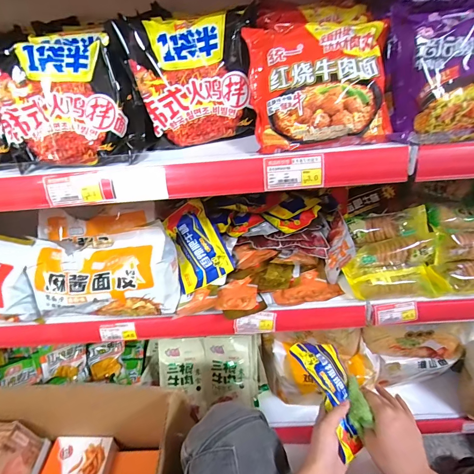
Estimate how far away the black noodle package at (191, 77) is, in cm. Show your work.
Opposite edges: (109, 23), (244, 23)
Real span ≈ 17.2 cm
Span in the image = 244 − 109 = 135 px
Focal length ≈ 310 px
Distance from the camera = focal length × real span / span in the image = 310 × 17.2 / 135 = 39.5 cm
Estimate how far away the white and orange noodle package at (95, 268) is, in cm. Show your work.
Opposite edges: (31, 287), (177, 264)
Real span ≈ 25.9 cm
Span in the image = √((177 − 31)² + (287 − 264)²) = 148 px
Distance from the camera = focal length × real span / span in the image = 310 × 25.9 / 148 = 54.2 cm
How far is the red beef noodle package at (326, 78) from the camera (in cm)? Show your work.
Opposite edges: (250, 86), (384, 86)
Real span ≈ 16.2 cm
Span in the image = 384 − 250 = 134 px
Distance from the camera = focal length × real span / span in the image = 310 × 16.2 / 134 = 37.5 cm
